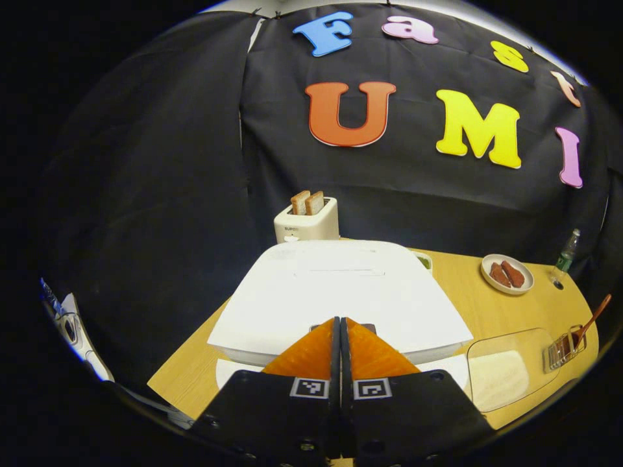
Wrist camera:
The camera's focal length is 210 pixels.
(1) the toaster seen at <307, 220> further from lens than the point at <291, 370>
Solution: yep
(2) how far between the point at <479, 323> and the toaster seen at <307, 220>
Solution: roughly 466 millimetres
(3) How far are the point at <444, 94> and the point at <224, 157> from each other?
Solution: roughly 796 millimetres
(4) Estimate the true distance between the point at <291, 370> and the point at <263, 193>.
Solution: roughly 785 millimetres
(5) Can you tell how far the point at <444, 94> is from the camera?
Solution: roughly 424 millimetres
